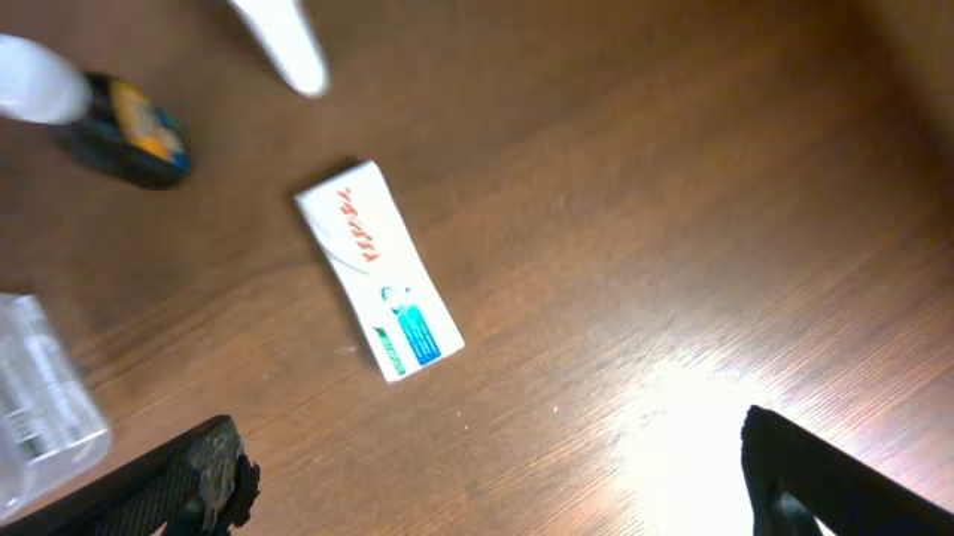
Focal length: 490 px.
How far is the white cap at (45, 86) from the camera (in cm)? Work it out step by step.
True span ≈ 3.0 cm
Edges: (45, 48), (45, 122)
Span in the image = 122 - 48 = 74 px
Distance = focal length * true span / span in the image = 490 * 3.0 / 74 = 19.9 cm
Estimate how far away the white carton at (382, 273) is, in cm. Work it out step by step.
True span ≈ 12.1 cm
Edges: (334, 177), (427, 363)
Span in the image = sqrt((427 - 334)^2 + (363 - 177)^2) = 208 px
Distance = focal length * true span / span in the image = 490 * 12.1 / 208 = 28.5 cm
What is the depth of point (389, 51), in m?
0.317
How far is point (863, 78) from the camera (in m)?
0.345
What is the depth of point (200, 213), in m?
0.301
